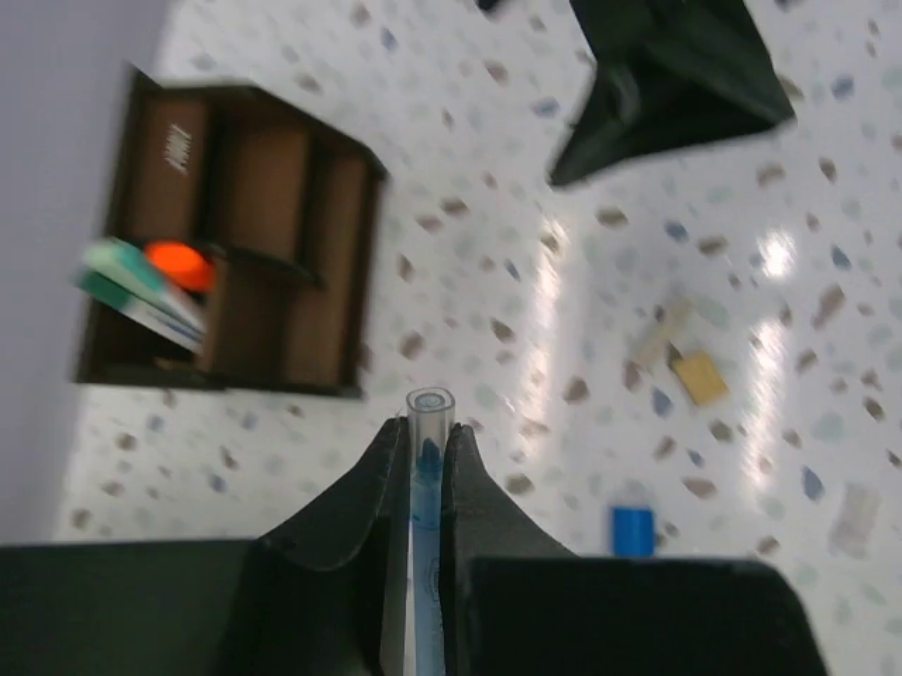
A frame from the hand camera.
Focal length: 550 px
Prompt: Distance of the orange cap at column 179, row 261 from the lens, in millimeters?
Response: roughly 304 mm

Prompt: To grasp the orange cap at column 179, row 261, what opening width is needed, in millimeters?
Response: roughly 21 mm

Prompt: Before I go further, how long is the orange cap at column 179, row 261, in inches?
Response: roughly 1.5 in

